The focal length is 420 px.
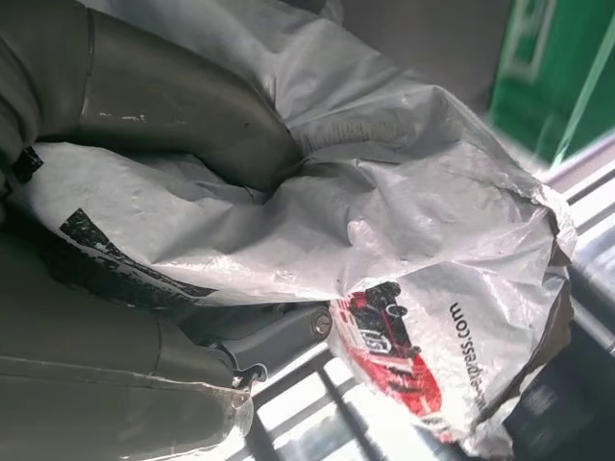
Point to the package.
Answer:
[367,241]

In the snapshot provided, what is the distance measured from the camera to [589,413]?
28.4cm

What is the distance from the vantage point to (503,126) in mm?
555

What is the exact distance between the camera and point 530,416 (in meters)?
0.290

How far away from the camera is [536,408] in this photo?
292mm
